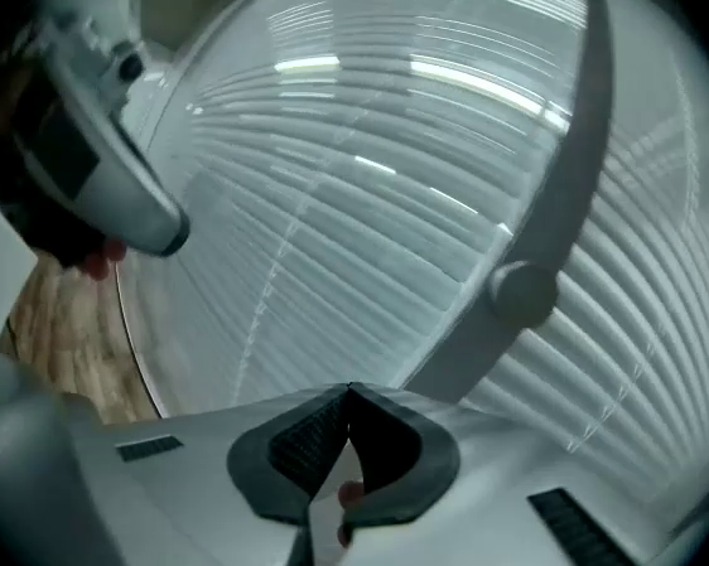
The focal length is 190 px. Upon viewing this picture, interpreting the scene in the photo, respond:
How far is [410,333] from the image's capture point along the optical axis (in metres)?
0.153

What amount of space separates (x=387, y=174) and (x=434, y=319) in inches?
5.12

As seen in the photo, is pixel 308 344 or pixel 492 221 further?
pixel 308 344

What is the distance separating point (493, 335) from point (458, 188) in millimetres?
120

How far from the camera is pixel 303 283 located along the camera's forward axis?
0.186 metres

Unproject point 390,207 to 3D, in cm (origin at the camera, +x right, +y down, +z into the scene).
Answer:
(3.1, -6.5, 15.5)

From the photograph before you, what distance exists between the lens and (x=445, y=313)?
143 millimetres

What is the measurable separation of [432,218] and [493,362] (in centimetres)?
12.6

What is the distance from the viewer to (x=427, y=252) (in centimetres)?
14.7

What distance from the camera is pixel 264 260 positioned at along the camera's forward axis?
0.200m

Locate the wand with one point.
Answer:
(555,198)

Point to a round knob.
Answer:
[525,291]

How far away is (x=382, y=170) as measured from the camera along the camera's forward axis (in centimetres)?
15.5

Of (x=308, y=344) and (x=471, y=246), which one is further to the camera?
(x=308, y=344)

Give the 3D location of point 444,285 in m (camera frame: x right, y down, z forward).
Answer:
(0.072, 0.002, 0.143)

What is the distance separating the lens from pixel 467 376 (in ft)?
0.432

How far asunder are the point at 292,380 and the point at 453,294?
0.618ft

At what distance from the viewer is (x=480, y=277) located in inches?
5.15
